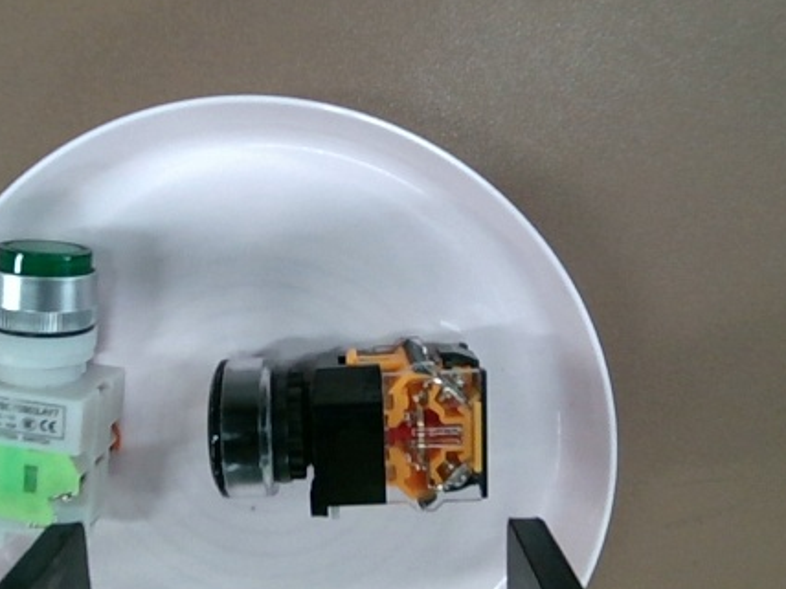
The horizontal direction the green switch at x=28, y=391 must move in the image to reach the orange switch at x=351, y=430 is right.
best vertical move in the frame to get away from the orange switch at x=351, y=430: down
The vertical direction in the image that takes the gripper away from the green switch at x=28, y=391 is down.
